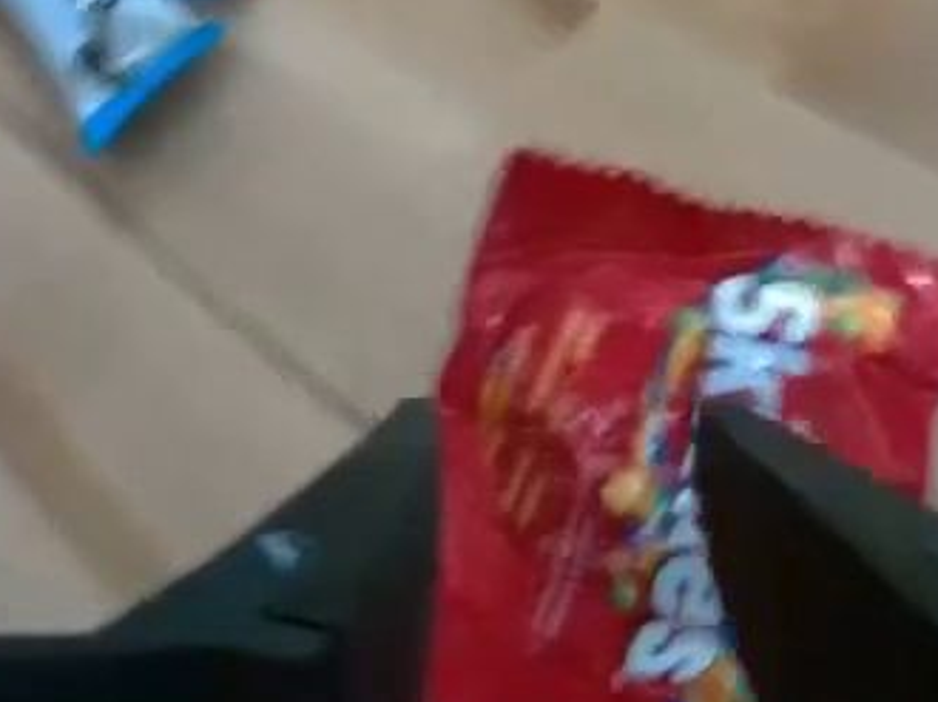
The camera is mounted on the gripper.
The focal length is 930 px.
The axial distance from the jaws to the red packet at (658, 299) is 3 cm.
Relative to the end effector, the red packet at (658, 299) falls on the right.
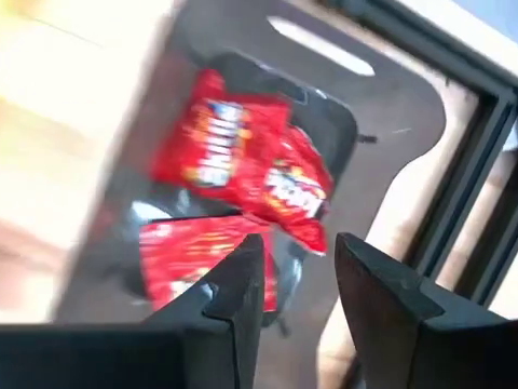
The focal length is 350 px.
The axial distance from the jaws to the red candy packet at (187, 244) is 11 cm.
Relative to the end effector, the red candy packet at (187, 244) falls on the left.
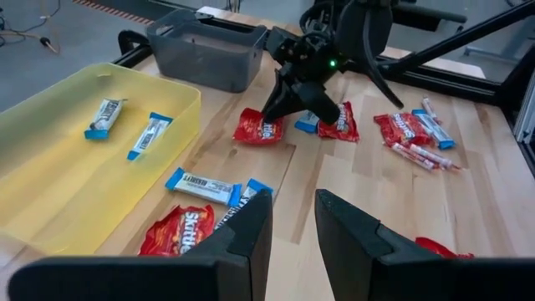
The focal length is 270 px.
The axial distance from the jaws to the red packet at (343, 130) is 33 cm.
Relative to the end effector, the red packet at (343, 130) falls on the right.
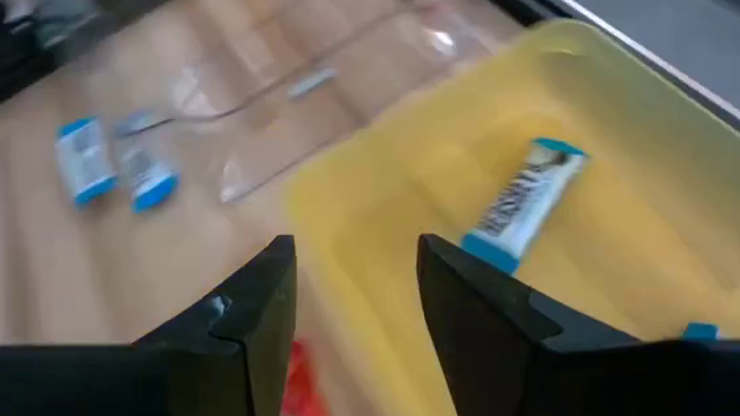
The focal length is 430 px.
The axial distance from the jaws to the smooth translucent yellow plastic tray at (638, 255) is 10 cm.
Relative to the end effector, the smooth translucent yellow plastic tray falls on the right.
